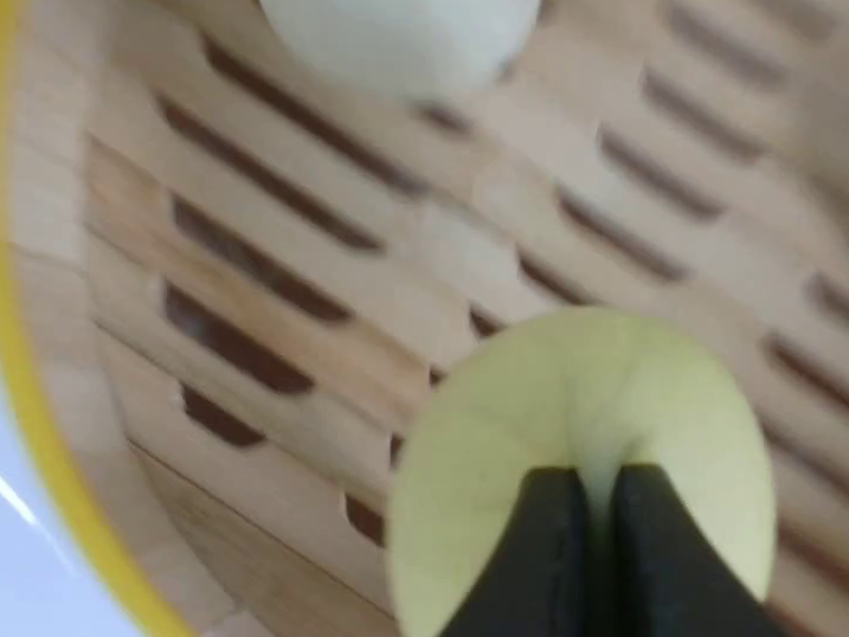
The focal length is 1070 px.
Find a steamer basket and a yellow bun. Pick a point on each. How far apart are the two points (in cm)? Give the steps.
Steamer basket: pixel (261, 240), depth: about 23.5 cm
Yellow bun: pixel (592, 394), depth: about 12.4 cm
Gap in the image plane: about 7.1 cm
Depth gap = 23.5 - 12.4 = 11.1 cm
Total distance = sqrt(gap in the image plane^2 + depth gap^2) = sqrt(7.1^2 + 11.1^2) = 13.2 cm
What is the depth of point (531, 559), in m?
0.093
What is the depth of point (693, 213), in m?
0.239
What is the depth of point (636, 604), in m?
0.091
